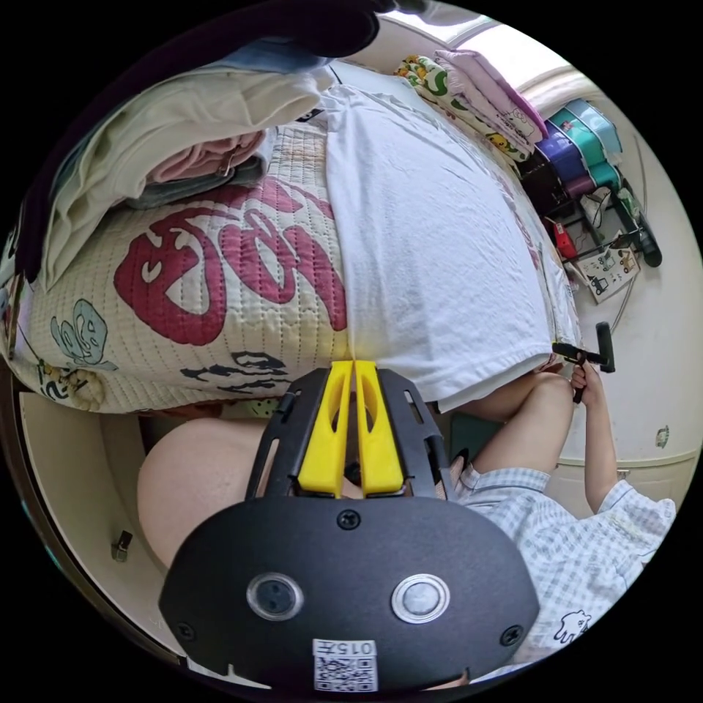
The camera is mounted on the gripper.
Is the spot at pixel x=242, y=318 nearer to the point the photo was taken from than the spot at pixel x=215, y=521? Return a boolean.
False

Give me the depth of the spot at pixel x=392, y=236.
About 20.4 centimetres.

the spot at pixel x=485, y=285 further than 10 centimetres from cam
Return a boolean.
True

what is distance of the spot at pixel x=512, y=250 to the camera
About 33.9 centimetres.

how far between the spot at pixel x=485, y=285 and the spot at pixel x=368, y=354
About 21.1 centimetres.

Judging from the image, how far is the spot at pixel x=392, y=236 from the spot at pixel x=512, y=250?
About 35.5 centimetres.

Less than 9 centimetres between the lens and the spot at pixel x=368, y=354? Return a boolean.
False

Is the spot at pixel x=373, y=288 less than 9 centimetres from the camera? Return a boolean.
False

